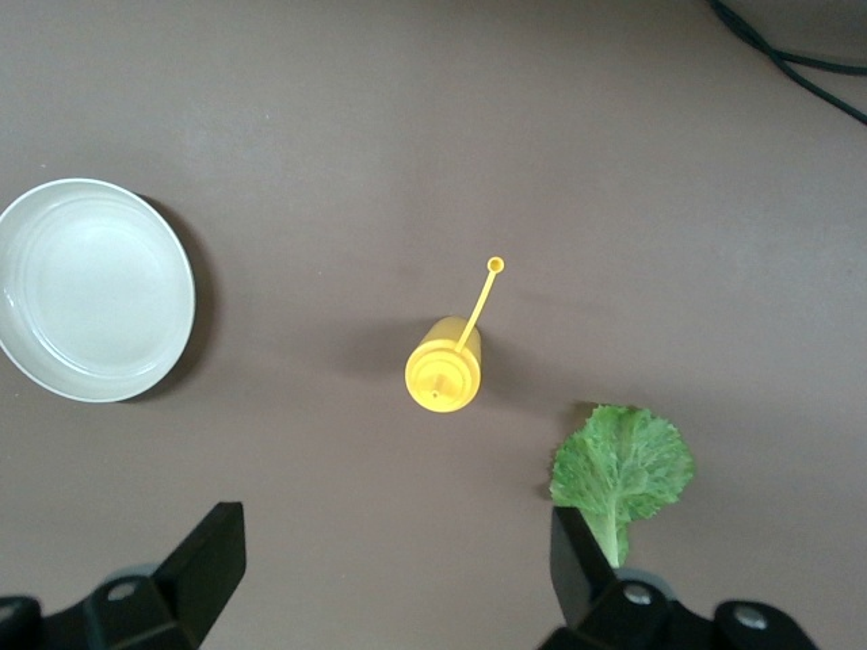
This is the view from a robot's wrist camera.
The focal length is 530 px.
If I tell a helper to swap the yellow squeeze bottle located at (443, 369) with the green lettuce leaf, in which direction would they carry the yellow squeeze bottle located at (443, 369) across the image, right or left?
right

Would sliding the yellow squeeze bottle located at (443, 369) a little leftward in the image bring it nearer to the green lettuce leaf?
no

